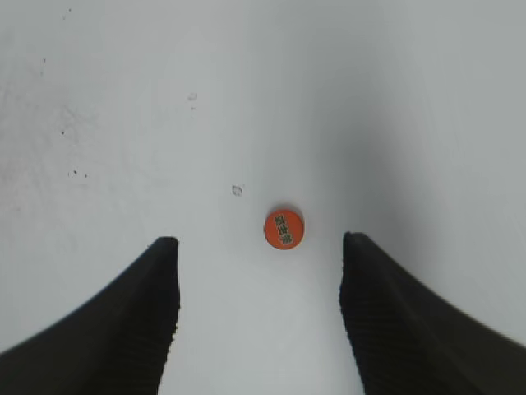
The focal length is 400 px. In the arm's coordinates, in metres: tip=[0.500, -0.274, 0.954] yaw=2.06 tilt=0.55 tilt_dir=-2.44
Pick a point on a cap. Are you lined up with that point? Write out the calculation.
Cap: at (283, 228)
Spot straight below the gripper: (287, 244)
Offset right in the image ~ -0.002 m
Offset up in the image ~ 0.011 m
Image right, in the arm's axes = (cos(yaw), sin(yaw)) = (cos(2.06), sin(2.06)) = (-0.470, 0.883)
Image up, in the arm's axes = (-sin(yaw), cos(yaw)) = (-0.883, -0.470)
Move = offset right * image right + offset up * image up = -0.002 * (-0.470, 0.883) + 0.011 * (-0.883, -0.470) = (-0.009, -0.007) m
Goal = tip + move = (0.500, -0.274) + (-0.009, -0.007) = (0.491, -0.281) m
Length of the move = sqrt((-0.009)**2 + (-0.007)**2) = 0.011 m
Lined up (within 0.02 m)? 0.011 < 0.02, so yes
